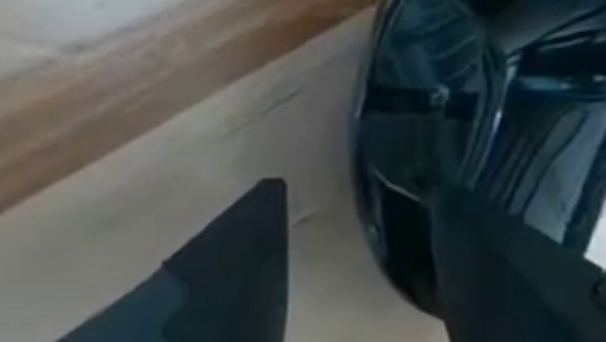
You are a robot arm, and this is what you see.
What's the z-distance of the point at (437, 248) from the camera?
approx. 10.3 cm
How far back from the lens is the point at (189, 84)?
approx. 11.6 cm
I need to know if the point at (24, 246) is closer than 6 cm to the camera.
no
Along the viewing direction, how far away is the point at (271, 141)?
approx. 12.8 cm
Guess how far the point at (183, 147) is from the lens.
approx. 11.7 cm
how far away is the point at (206, 32) from the camera in this shot
approx. 11.6 cm
